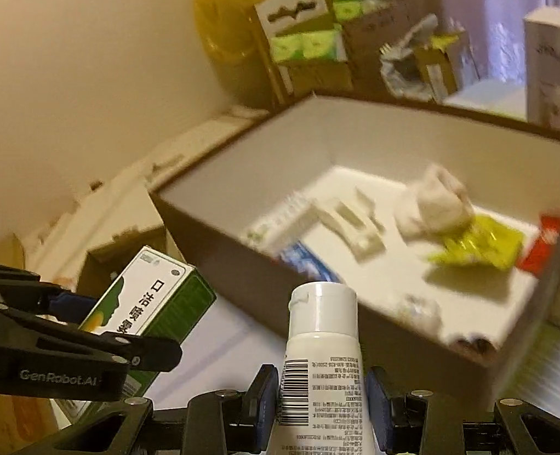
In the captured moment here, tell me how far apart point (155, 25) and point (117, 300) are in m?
1.463

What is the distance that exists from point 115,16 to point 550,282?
1547 mm

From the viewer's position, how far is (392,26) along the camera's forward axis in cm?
116.9

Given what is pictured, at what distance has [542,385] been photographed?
22.8cm

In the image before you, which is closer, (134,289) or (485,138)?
(134,289)

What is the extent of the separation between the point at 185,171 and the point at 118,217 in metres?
0.946

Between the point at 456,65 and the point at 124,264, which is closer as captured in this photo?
the point at 124,264

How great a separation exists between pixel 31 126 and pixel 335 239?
1.333 metres

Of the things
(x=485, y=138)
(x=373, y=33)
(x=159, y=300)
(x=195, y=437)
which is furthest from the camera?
(x=373, y=33)

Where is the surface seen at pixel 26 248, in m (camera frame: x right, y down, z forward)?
(-0.957, 0.047, 1.331)

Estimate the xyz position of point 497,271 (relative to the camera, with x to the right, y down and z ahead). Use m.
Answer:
(0.186, 0.035, 0.317)

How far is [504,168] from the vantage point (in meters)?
0.336

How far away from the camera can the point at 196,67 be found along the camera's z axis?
1.540 metres

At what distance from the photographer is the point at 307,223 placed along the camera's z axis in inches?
17.08

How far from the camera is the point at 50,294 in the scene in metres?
0.218

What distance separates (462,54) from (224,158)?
2.919ft

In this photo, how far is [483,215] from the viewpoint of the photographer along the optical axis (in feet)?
1.240

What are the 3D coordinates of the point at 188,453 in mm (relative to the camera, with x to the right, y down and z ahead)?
(-18, 41, 66)

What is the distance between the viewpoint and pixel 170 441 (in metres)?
0.082

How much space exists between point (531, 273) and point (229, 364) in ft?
0.885

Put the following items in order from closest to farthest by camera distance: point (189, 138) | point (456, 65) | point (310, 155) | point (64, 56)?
point (310, 155)
point (456, 65)
point (64, 56)
point (189, 138)

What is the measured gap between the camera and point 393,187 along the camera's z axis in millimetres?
457

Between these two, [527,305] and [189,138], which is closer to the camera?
[527,305]
